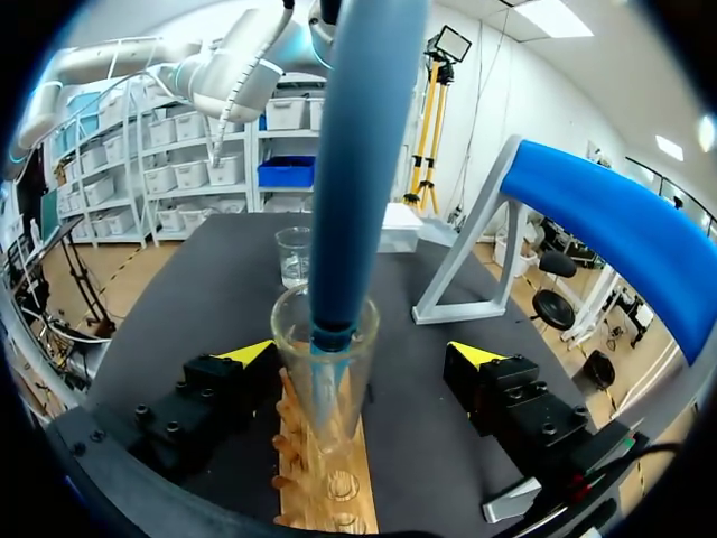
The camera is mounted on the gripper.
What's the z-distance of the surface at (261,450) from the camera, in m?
0.154 m
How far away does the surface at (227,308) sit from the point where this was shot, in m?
0.302 m
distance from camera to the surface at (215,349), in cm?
24.1 cm
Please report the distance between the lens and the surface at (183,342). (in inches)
9.2 in
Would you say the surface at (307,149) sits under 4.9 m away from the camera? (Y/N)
Y
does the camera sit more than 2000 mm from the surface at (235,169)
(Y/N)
N
